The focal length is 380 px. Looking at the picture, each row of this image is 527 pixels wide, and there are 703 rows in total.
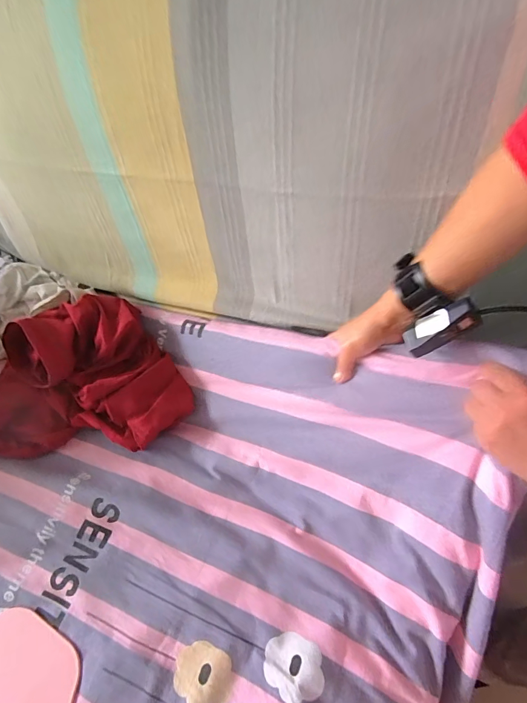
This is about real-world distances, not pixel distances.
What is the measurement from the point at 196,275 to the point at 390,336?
0.304 meters

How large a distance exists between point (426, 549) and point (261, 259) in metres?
0.426

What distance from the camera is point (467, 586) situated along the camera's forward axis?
1.320ft

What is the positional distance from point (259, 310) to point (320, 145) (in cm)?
22.5

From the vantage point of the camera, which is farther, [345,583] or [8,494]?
[8,494]

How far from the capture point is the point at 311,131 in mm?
417

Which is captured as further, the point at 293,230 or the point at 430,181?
the point at 293,230

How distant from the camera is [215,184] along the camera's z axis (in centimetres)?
50.1

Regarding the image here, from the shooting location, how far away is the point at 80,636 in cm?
42.9

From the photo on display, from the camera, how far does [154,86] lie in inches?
18.52

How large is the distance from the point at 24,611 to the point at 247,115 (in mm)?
651

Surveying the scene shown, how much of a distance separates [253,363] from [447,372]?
0.256m

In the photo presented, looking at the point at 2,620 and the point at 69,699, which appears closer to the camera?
the point at 69,699

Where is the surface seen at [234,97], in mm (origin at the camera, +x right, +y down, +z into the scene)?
(-28, -240, 428)

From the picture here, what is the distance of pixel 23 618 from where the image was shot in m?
0.447

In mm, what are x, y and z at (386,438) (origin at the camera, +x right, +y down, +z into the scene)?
(151, 109, 450)

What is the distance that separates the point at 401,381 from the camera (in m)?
0.457

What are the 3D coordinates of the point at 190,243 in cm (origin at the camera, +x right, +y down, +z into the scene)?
(-10.1, -14.2, 57.3)

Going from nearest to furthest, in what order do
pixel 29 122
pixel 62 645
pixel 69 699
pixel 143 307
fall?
pixel 69 699 < pixel 62 645 < pixel 29 122 < pixel 143 307

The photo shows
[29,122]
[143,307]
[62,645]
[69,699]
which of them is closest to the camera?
[69,699]

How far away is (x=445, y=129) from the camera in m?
0.385

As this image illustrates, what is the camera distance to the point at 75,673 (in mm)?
401

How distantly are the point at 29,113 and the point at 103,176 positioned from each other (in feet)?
0.343
